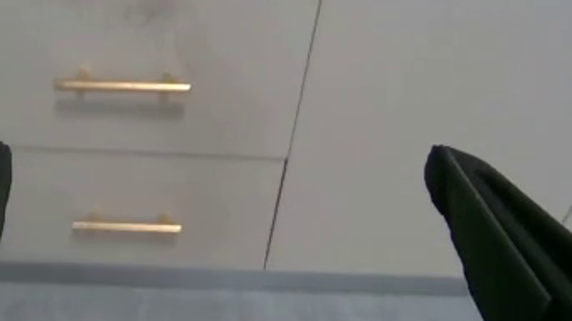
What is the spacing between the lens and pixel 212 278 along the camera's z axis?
2.884 ft

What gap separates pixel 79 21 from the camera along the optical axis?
1.820 ft

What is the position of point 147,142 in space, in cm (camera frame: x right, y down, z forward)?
(-17.1, -2.3, 66.7)

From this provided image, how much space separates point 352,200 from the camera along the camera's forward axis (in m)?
0.781

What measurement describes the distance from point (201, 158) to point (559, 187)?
480 mm

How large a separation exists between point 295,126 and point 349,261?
277 mm

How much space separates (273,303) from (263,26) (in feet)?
1.546

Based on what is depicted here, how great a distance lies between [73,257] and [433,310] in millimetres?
576

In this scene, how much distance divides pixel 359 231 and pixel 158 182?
11.80 inches

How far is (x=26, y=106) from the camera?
0.607m

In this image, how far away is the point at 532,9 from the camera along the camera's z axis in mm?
629

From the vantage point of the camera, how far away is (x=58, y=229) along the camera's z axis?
739mm

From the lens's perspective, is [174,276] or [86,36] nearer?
[86,36]

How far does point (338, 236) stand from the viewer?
2.703 ft

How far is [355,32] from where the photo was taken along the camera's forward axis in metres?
0.618

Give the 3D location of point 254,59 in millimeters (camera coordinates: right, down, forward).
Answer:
(-36, -112, 619)

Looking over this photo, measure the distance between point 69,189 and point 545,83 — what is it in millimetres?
589

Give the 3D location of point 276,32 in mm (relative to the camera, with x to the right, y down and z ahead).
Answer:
(-12, -137, 602)

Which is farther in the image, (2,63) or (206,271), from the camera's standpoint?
(206,271)

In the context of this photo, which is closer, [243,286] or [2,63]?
[2,63]

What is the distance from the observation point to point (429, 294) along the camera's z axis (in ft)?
3.132
